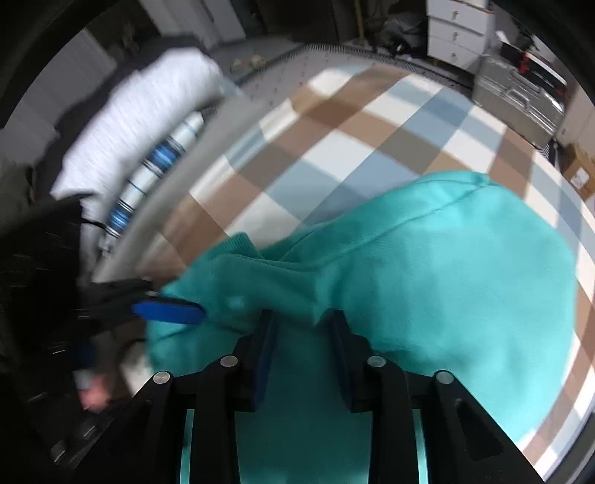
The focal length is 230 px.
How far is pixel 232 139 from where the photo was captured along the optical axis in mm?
253

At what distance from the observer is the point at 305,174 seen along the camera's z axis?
0.793 feet

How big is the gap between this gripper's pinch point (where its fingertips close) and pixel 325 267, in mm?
35

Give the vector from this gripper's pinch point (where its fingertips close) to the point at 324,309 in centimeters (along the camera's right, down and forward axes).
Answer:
(1.1, -0.5, 0.7)

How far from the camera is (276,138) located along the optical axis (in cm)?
27.1

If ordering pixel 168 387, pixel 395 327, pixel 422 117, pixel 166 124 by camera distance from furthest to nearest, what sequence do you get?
pixel 422 117 → pixel 166 124 → pixel 395 327 → pixel 168 387

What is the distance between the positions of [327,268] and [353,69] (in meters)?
0.378

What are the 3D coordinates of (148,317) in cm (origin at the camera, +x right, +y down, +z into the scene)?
(-11.9, 4.6, 14.1)

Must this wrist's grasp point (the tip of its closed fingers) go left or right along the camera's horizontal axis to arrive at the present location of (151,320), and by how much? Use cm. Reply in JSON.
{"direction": "left", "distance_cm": 12.2}

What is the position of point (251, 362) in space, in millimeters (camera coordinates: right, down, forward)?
(-22, 43, 85)

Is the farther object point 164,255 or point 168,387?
point 164,255

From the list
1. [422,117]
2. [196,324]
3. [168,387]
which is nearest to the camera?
[168,387]

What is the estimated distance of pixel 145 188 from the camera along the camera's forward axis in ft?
0.728

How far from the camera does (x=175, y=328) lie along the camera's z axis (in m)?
0.152

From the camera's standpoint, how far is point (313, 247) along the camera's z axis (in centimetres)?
15.3

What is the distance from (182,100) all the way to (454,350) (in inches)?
13.71

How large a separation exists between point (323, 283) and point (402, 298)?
0.164 ft

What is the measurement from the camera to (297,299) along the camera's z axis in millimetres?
136

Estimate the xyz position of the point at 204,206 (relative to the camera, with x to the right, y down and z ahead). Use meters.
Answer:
(-0.124, -0.062, 0.259)

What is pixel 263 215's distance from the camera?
236 mm

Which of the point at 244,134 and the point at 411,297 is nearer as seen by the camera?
the point at 411,297

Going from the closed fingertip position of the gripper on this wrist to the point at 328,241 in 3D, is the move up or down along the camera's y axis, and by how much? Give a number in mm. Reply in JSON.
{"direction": "up", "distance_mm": 46}

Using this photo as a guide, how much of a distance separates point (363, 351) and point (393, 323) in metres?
0.040

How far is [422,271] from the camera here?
13.1cm

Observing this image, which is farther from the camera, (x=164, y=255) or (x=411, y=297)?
(x=164, y=255)

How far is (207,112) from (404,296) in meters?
0.311

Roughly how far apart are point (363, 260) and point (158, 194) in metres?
0.250
